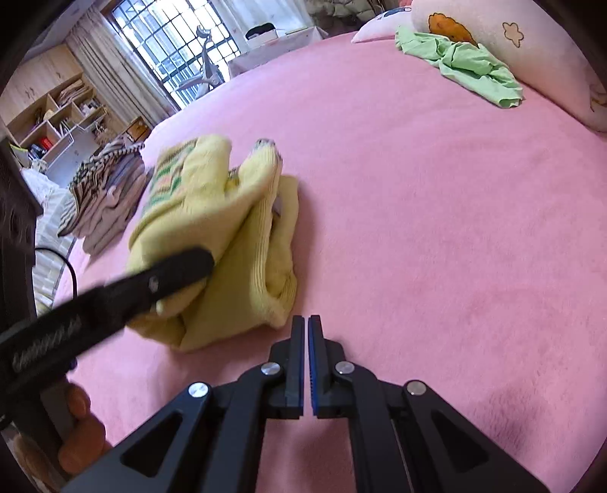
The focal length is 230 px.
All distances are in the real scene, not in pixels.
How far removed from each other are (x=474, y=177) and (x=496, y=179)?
0.081 ft

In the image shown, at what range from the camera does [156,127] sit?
113.8 centimetres

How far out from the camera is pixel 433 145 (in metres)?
0.203

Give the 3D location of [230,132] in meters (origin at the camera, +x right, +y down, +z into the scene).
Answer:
(-0.154, -0.266, 0.412)

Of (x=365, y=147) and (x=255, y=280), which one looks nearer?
(x=255, y=280)

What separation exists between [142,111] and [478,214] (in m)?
2.775

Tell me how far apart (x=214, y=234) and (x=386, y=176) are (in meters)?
0.162

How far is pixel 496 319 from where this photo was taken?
0.104 m

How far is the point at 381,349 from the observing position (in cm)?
12.6

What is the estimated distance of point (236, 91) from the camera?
0.692 meters

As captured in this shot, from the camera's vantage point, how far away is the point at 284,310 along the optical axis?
0.147m

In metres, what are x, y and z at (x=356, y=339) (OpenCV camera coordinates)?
(0.032, 0.048, 0.135)

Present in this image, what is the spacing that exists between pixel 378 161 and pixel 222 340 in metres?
0.222

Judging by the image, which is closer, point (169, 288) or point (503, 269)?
point (169, 288)

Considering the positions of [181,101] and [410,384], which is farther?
[181,101]

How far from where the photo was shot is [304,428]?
0.373ft

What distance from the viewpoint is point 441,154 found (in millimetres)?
191
